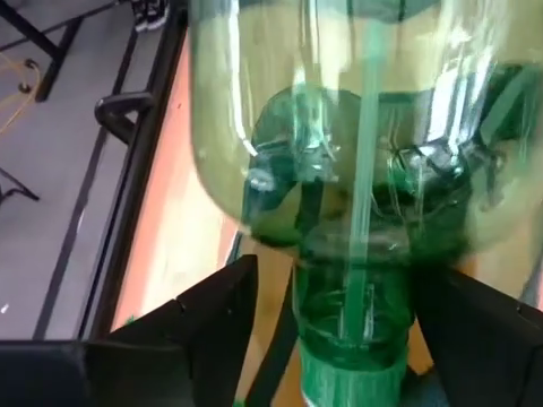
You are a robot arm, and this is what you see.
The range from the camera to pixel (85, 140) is 205.1cm.
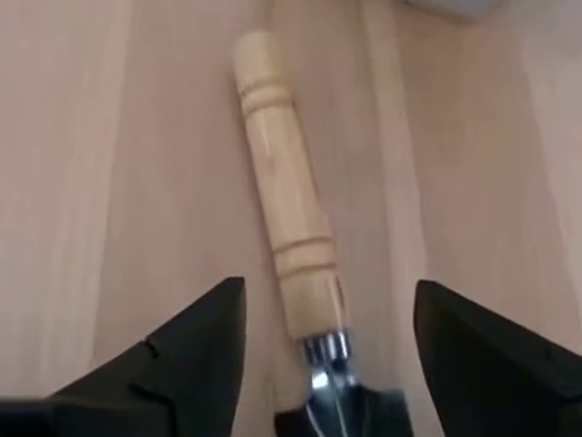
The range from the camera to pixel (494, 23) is 18.8cm.
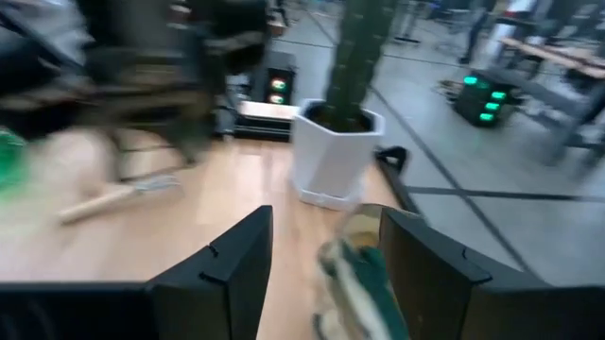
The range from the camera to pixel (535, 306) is 4.5cm.
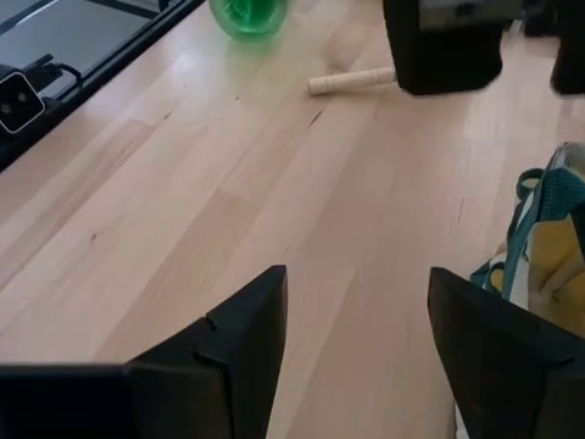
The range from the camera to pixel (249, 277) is 30.9cm.
